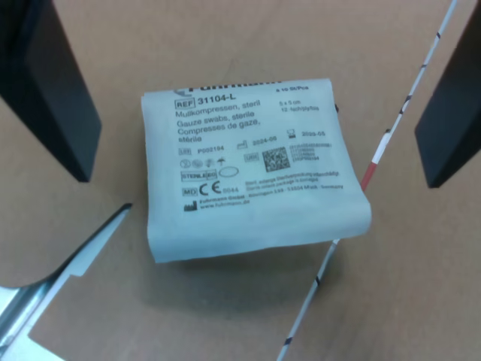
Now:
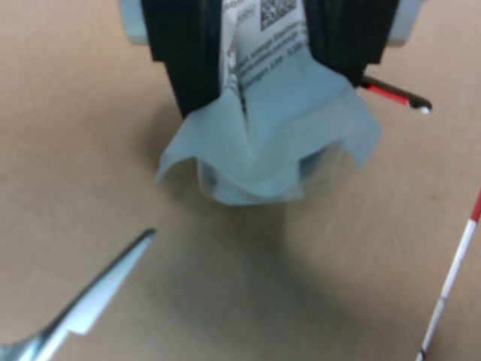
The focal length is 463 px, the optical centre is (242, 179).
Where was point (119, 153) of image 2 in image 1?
[116, 154]
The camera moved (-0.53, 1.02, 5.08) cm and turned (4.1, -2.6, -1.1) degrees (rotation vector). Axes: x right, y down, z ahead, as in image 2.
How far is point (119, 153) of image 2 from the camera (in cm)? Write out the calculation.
In image 1: (116, 154)
Lens distortion: small
Corrected for the turn = (116, 154) rotated by (-4.1, 2.6, 1.1) degrees = (139, 185)
Disparity in y = 185 − 153 = 32 px
Pixels from centre = 185 − 179 = 6 px
Depth = (focal length × move down − pixels from centre × move ahead) / disparity = (463 × 1.02 − 6 × 5.08) / 32 = (472.26 − 30.48) / 32 = 441.78 / 32 = 13.8 cm
